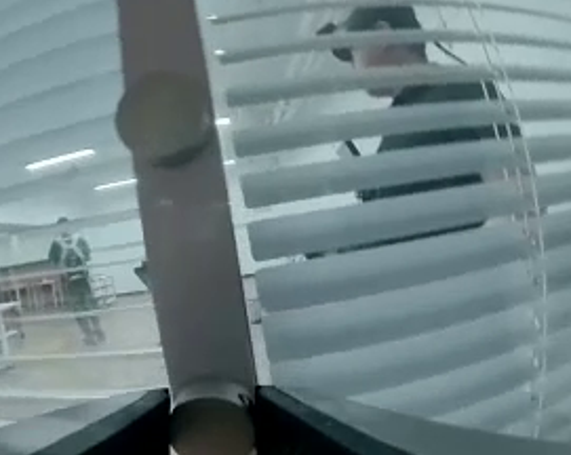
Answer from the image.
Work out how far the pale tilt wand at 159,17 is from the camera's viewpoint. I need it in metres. 0.111 metres
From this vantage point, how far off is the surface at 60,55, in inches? 4.6 inches
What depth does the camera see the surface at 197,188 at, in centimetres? 11.1 centimetres
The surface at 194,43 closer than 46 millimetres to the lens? no
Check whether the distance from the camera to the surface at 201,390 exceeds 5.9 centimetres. yes
